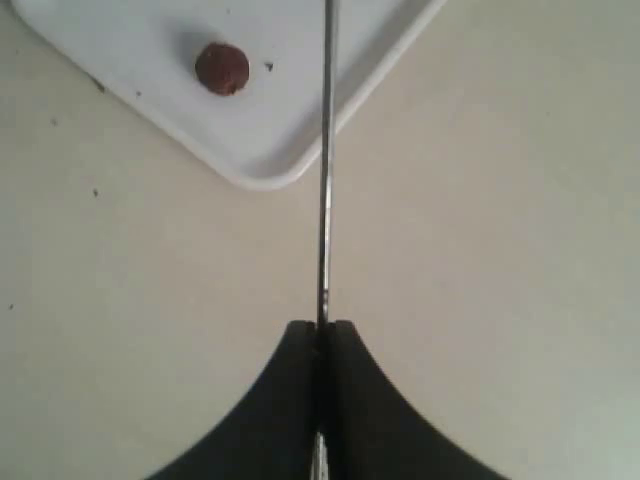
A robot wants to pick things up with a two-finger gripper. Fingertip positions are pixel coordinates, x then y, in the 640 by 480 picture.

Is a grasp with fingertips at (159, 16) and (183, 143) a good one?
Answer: No

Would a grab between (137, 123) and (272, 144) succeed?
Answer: No

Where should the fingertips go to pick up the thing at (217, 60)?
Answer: [[182, 91], [265, 53]]

